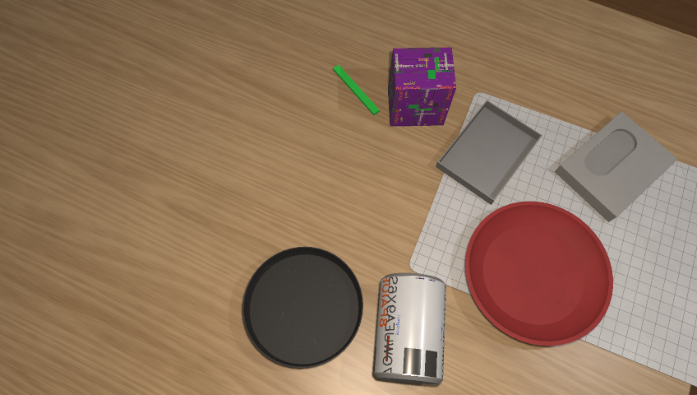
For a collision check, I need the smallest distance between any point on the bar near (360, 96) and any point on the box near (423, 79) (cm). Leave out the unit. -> 1.3
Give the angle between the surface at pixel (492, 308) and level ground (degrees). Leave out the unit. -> 39
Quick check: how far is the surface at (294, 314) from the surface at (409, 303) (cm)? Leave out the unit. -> 14.5
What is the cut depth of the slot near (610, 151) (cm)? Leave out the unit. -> 0.5
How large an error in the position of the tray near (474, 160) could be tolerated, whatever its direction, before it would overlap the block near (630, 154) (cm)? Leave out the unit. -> 4.0
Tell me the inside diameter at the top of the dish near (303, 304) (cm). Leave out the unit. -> 13.6
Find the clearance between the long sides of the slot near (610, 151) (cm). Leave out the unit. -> 3.5
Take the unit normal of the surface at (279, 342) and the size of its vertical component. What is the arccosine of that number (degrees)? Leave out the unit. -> 0
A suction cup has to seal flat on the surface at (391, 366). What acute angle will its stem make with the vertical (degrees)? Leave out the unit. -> 34
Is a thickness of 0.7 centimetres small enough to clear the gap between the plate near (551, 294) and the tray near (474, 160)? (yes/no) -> Yes.
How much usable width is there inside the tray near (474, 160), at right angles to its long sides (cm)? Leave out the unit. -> 8.3
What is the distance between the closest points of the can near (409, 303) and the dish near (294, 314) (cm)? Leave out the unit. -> 1.9
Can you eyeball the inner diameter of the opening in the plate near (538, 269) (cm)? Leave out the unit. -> 16.3
